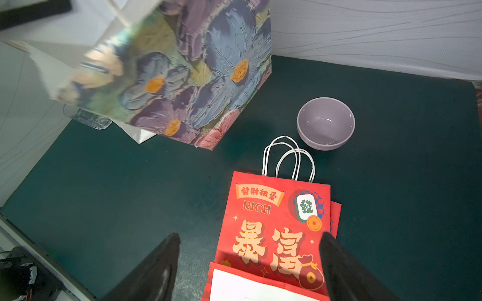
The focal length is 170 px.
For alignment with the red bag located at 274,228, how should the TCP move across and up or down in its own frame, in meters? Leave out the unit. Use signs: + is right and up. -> (0.054, -0.207)
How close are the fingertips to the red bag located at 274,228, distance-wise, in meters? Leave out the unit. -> 0.278
